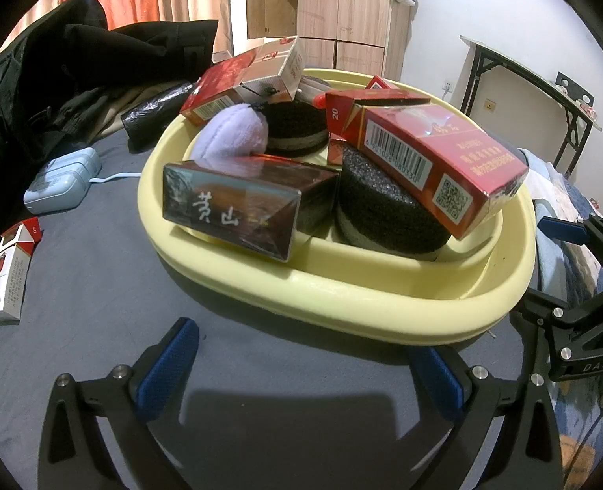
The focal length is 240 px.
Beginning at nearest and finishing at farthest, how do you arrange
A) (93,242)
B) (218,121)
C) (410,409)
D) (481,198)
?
1. (481,198)
2. (410,409)
3. (218,121)
4. (93,242)

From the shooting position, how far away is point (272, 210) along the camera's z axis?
65 mm

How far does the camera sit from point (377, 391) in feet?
0.281

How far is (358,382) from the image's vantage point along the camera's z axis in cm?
8.9

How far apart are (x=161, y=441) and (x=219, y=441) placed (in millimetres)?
28

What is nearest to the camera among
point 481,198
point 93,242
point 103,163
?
point 481,198

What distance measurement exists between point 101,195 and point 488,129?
6.995 ft

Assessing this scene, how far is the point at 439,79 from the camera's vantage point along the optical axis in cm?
131.0

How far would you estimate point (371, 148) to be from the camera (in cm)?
8.9

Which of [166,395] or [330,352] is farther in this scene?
[330,352]

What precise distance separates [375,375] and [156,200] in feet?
0.414

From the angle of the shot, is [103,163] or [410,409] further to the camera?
[103,163]

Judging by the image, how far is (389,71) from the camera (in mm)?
1296

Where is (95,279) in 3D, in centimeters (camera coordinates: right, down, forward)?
(-13.3, 2.1, 11.4)

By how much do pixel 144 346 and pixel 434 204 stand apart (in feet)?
0.452

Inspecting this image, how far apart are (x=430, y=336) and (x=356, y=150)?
79 millimetres

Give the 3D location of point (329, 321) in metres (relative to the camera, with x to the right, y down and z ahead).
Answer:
(0.008, 0.023, 0.072)

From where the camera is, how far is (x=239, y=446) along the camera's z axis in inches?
2.74

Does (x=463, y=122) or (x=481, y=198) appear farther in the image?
(x=463, y=122)

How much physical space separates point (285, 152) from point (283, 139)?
1.2 centimetres

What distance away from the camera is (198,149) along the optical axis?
4.10 inches

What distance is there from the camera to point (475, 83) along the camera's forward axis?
1.118 m

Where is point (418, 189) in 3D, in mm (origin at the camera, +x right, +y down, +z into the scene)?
(41, -19, 77)
